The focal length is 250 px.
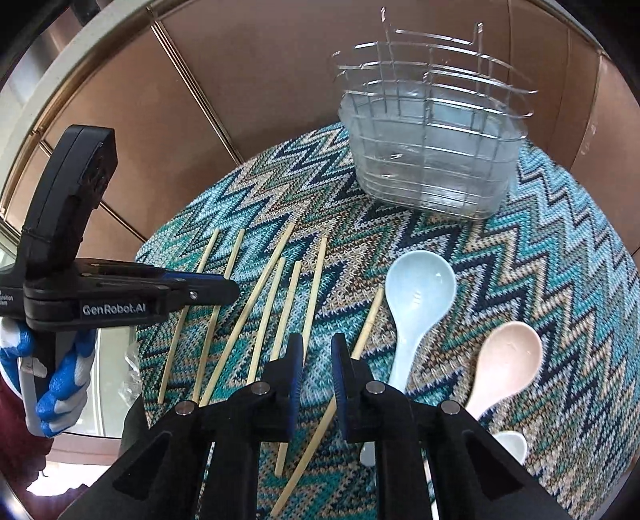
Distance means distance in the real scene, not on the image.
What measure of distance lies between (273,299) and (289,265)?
0.033 meters

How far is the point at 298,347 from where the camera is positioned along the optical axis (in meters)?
0.110

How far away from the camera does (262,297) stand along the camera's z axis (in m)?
0.204

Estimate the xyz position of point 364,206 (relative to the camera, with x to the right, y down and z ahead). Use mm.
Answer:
(45, -68, 222)

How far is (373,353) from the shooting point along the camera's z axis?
0.530 feet

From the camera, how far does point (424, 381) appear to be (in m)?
0.143

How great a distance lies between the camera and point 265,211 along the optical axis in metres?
0.249

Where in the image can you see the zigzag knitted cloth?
[560, 260]

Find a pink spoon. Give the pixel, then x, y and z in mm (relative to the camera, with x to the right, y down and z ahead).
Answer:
[510, 356], at (128, 51, 118)

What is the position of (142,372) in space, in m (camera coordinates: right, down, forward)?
(-0.190, 0.103, 0.205)

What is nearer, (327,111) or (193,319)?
(193,319)

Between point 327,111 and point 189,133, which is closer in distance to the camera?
point 189,133

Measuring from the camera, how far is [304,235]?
22.2 cm

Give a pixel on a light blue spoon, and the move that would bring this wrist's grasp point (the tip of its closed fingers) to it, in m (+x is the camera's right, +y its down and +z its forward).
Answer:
[420,280], offset (0.071, -0.035, 0.030)

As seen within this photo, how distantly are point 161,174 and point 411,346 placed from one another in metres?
0.414

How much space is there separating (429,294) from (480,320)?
47 millimetres

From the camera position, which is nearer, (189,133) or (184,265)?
(184,265)

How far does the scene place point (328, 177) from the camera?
25.0cm

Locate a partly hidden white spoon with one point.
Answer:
[512,444]

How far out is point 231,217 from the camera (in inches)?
10.25

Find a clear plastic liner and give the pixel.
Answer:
(432, 160)
